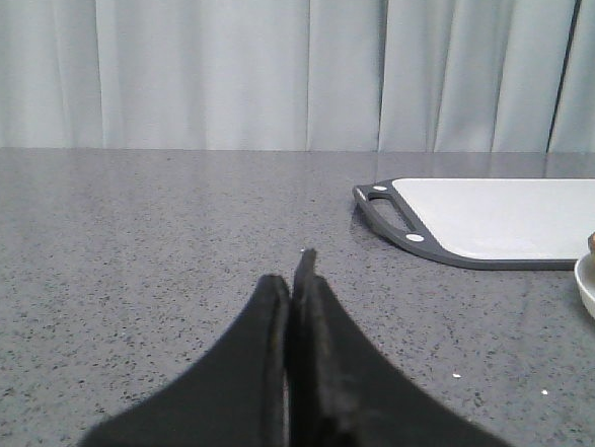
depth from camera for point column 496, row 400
25.7 centimetres

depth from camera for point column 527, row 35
74.4 centimetres

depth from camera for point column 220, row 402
6.7 centimetres

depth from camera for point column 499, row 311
33.8 centimetres

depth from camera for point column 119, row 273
38.0 centimetres

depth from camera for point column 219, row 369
7.8 centimetres

